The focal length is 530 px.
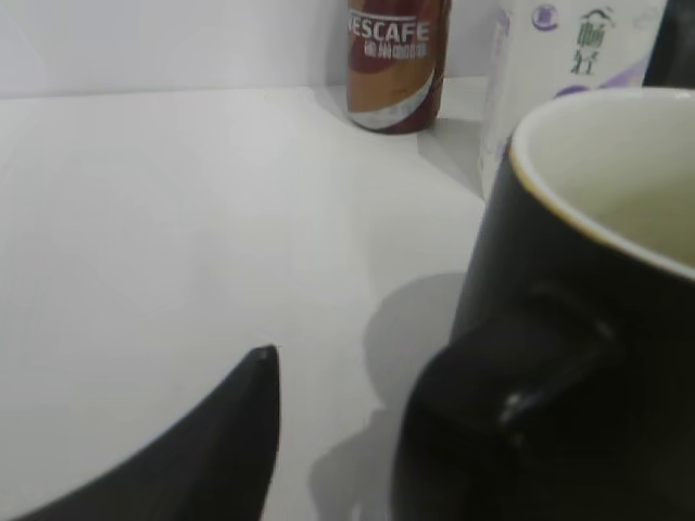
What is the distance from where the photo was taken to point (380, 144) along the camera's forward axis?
0.298 metres

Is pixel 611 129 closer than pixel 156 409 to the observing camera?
Yes

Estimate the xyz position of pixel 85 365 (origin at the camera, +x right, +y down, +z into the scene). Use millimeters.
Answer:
(-81, 38, 167)

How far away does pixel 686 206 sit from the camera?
133 millimetres

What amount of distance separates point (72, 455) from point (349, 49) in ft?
0.777

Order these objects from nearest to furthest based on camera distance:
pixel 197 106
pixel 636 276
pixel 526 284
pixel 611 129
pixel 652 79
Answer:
pixel 636 276
pixel 526 284
pixel 611 129
pixel 652 79
pixel 197 106

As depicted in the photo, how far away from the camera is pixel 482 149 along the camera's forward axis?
25.7 cm

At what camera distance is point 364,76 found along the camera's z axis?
294 millimetres

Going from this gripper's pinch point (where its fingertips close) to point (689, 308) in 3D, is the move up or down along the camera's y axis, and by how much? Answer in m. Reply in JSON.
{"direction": "up", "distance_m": 0.026}

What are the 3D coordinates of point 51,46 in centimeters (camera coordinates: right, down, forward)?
(-18.3, -12.1, 33.3)

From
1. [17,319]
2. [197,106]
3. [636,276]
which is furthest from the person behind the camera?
[197,106]

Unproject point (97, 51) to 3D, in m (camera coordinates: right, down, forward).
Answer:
(-0.157, -0.120, 0.339)

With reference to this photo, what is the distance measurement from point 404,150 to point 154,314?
164 millimetres

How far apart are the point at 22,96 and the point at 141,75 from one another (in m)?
0.076

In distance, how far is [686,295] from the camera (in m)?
0.073

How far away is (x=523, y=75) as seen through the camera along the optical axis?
21.7cm

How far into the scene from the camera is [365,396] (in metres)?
0.158

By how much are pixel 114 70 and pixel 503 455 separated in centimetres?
35.0

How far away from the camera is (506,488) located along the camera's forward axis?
0.252 feet

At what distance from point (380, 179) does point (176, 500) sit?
0.702 ft

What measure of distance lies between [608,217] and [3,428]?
0.561 feet

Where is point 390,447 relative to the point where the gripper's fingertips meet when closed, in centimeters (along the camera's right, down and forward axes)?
(0.9, 2.0, 2.4)

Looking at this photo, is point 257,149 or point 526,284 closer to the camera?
point 526,284

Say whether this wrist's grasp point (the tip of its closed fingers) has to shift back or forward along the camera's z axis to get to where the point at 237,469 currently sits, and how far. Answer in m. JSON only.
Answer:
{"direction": "back", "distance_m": 0.036}

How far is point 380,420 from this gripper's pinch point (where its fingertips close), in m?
0.035

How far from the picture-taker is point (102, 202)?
245 mm

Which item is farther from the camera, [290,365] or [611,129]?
[290,365]
